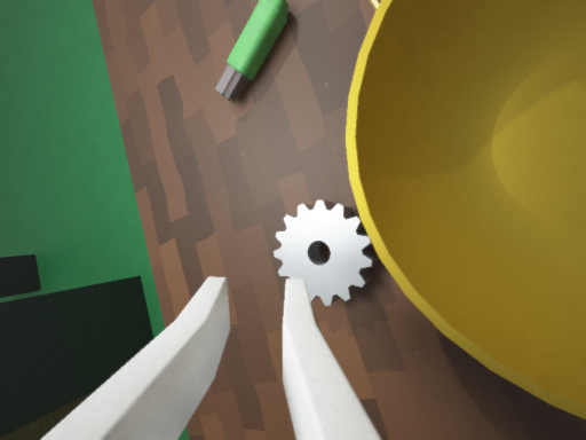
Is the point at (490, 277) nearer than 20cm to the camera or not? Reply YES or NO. YES.
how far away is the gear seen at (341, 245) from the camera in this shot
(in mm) 118
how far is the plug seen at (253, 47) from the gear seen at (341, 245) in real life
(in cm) 10.8
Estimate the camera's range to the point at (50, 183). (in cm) 175.3
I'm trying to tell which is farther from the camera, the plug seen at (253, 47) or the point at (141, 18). point at (141, 18)
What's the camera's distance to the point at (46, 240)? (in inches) 70.2
